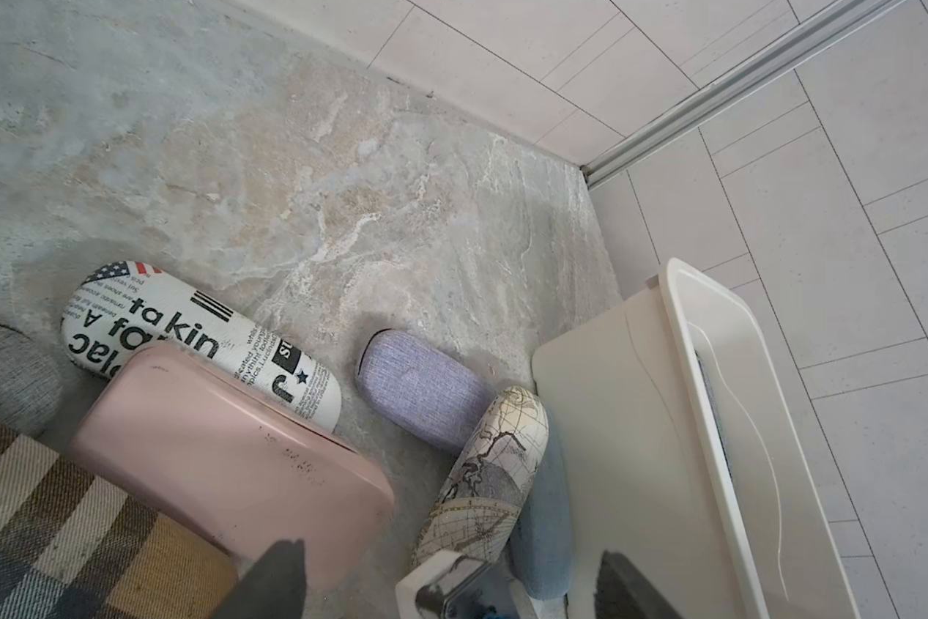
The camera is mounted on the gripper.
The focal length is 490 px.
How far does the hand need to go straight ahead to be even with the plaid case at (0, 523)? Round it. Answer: 6 cm or so.
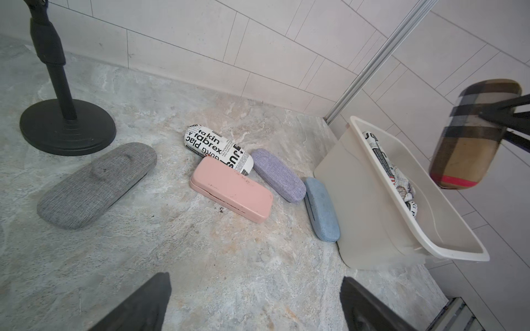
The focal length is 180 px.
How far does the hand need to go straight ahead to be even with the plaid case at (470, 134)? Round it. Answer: 20 cm or so.
